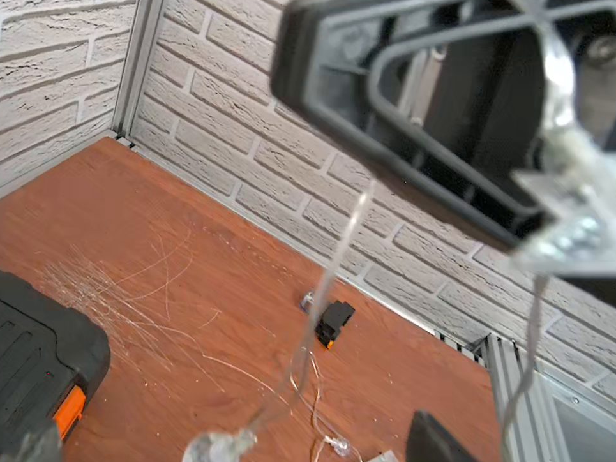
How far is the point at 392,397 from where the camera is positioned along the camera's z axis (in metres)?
0.583

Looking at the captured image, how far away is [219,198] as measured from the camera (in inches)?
30.70

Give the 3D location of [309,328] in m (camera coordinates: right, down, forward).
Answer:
(-0.004, 0.115, 0.576)

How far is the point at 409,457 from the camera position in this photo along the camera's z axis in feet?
0.339

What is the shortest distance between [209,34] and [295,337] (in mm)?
445

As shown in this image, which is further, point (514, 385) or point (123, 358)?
point (514, 385)

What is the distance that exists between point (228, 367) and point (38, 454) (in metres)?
0.428

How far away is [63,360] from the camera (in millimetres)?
332

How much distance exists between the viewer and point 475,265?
2.418ft

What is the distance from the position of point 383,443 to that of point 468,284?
1.050ft

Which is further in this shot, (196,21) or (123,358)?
(196,21)

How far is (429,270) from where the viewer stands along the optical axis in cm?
76.1

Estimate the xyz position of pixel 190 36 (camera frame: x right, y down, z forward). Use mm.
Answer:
(-191, -295, 648)

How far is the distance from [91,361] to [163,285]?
187mm

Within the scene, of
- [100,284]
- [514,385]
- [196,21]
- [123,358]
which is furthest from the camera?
[514,385]

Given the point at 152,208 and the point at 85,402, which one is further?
the point at 152,208

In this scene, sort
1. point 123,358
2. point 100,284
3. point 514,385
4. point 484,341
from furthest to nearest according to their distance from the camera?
point 484,341 → point 514,385 → point 100,284 → point 123,358

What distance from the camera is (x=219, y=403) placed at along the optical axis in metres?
0.459

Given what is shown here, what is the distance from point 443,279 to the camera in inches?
30.00

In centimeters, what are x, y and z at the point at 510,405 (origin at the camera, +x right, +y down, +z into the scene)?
(26.6, 21.7, 66.3)

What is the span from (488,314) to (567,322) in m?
0.107

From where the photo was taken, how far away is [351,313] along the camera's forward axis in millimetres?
626

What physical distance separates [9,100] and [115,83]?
8.60 inches
